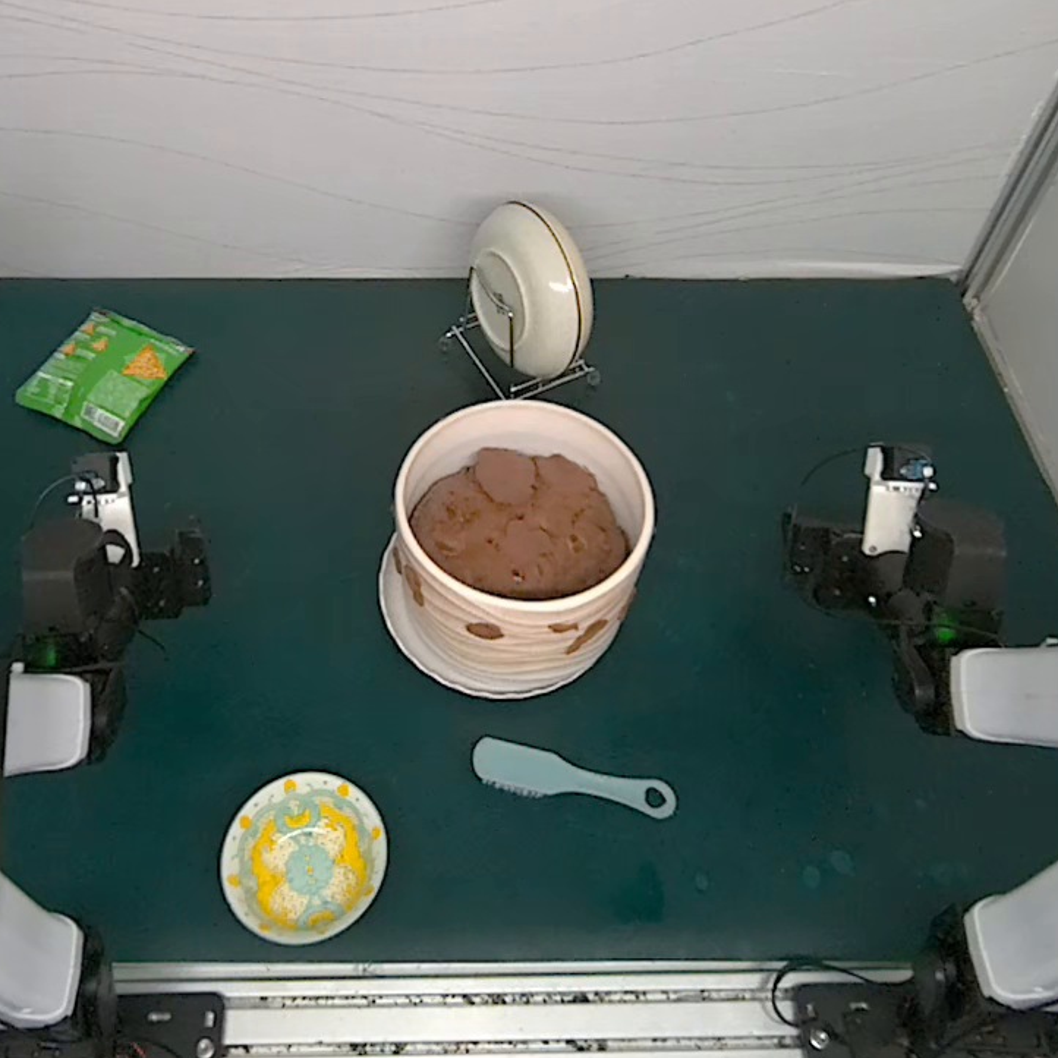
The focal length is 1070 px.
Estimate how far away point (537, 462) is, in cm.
94.2
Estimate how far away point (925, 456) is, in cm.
84.2
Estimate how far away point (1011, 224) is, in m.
1.179
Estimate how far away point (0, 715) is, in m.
0.515
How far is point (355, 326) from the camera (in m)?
1.178
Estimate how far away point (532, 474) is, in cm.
92.5
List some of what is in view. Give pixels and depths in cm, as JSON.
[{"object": "white ceramic pot with mud", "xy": [519, 548], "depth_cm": 89.0}, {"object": "green snack packet", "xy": [106, 375], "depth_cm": 111.5}, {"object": "yellow teal patterned bowl", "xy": [302, 850], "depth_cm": 83.1}, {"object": "cream plate on rack", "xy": [531, 298], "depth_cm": 101.2}]
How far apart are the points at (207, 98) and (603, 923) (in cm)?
83.3
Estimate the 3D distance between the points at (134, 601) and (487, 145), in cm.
61.1
